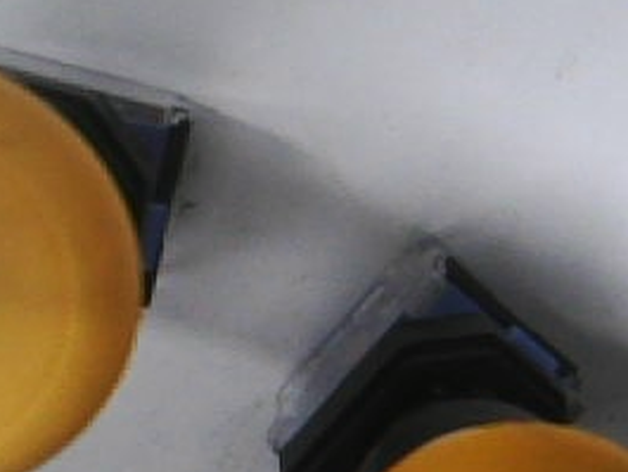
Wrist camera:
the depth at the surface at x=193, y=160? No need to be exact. 7 in
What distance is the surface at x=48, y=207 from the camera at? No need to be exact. 4 in
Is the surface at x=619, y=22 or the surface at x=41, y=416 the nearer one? The surface at x=41, y=416
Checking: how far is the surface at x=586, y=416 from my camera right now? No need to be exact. 7 in
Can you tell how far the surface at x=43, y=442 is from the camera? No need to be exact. 4 in
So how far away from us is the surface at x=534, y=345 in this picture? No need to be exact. 6 in
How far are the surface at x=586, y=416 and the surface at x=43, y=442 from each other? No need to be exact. 4 in
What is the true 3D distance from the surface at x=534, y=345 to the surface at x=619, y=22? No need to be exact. 2 in
